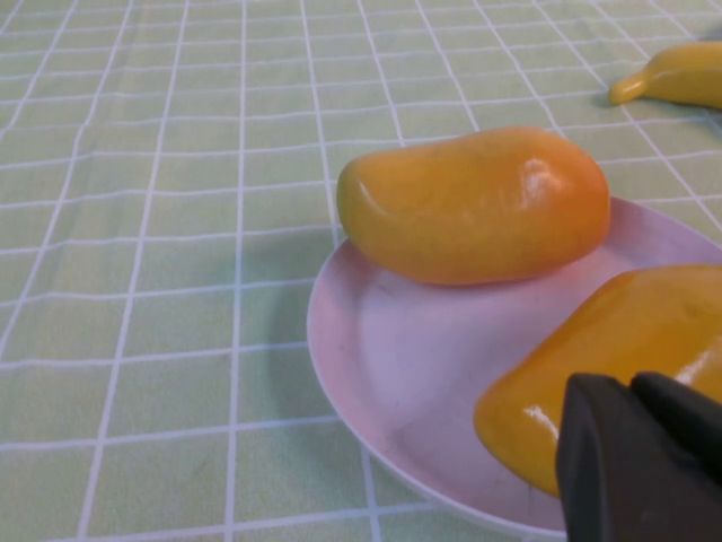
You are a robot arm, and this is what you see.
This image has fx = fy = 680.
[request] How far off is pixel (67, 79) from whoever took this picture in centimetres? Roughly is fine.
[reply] 48 centimetres.
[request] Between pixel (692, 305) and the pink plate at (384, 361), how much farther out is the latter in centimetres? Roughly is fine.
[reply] 6 centimetres.
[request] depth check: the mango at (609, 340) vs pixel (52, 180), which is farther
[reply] Pixel (52, 180).
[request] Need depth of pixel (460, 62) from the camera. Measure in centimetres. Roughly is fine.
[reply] 48 centimetres.
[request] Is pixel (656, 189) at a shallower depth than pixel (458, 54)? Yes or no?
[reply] Yes.
